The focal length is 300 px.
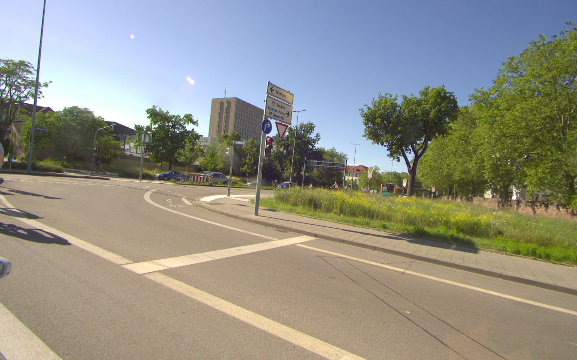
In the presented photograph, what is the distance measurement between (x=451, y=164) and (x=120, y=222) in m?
43.8

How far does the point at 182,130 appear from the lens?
185 ft

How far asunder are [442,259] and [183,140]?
51506 millimetres

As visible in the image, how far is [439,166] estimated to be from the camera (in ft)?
172

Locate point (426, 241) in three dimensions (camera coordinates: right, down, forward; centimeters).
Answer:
(477, 179, 1035)

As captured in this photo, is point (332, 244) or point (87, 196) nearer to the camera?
point (332, 244)

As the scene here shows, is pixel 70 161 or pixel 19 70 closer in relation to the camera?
pixel 70 161

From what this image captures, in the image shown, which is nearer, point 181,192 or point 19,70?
point 181,192

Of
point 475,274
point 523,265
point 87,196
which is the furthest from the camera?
point 87,196

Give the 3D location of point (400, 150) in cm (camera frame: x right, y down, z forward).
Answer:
(933, -308, 2502)

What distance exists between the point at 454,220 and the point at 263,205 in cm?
864

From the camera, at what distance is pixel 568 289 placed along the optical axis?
648cm

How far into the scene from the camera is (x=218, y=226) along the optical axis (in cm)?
937

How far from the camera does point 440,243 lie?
33.9 ft

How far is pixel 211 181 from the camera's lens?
33092 mm

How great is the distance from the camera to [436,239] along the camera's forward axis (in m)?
10.5

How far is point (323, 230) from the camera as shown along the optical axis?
10357mm

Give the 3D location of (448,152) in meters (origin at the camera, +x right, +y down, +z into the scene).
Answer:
(24.45, -5.33, 45.73)

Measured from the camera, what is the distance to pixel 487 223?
1149 centimetres

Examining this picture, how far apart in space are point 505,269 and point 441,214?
491 cm

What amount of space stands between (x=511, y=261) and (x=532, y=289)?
2357 millimetres

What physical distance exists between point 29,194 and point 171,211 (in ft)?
16.3

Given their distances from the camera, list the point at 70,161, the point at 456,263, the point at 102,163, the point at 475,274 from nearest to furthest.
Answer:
the point at 475,274 → the point at 456,263 → the point at 70,161 → the point at 102,163
